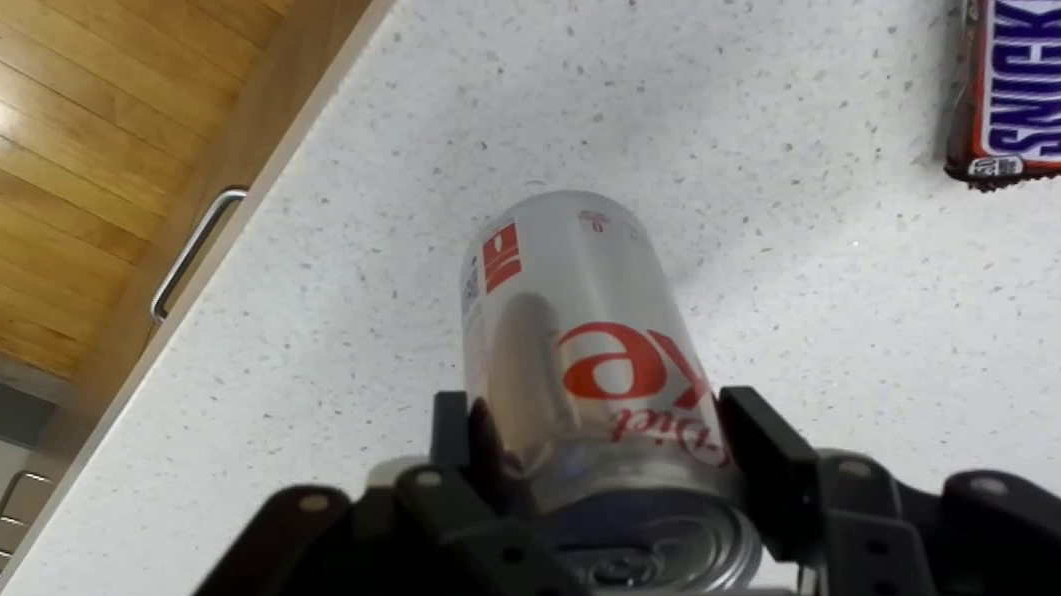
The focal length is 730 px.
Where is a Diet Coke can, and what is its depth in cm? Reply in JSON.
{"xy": [617, 473], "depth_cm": 12.9}
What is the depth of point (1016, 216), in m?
0.239
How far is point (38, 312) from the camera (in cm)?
133.9
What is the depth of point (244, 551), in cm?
10.5
